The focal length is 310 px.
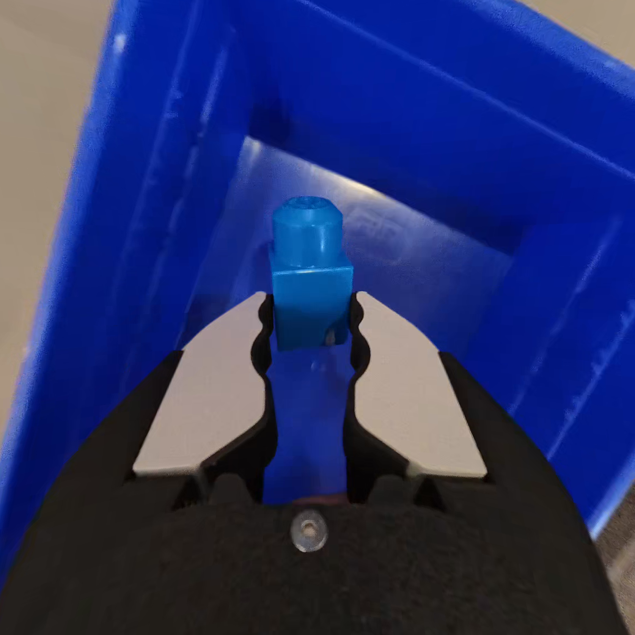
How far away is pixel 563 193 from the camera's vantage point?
14.7 cm

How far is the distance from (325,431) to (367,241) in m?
0.133

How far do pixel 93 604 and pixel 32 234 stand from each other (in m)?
0.212

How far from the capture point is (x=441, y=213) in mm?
191

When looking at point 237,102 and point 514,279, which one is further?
point 514,279

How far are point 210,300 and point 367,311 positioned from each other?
0.118 meters

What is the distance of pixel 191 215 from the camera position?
0.148m

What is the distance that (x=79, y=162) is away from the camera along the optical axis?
0.082 metres

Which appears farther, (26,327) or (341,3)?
(26,327)

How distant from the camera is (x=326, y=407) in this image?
8.37 inches

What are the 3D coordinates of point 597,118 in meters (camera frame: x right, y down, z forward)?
(0.093, -0.066, 0.103)

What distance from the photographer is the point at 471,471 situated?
6.2cm

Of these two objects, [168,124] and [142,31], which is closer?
[142,31]

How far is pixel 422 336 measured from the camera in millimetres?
100

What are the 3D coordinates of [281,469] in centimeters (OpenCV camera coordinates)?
(-2.5, 11.1, 22.0)

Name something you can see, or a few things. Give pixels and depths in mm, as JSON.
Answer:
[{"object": "small blue block", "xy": [309, 301], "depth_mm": 120}, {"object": "open blue bin", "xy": [461, 120], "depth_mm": 124}]

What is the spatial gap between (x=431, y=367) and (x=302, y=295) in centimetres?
5.4

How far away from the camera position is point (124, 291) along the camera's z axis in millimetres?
120
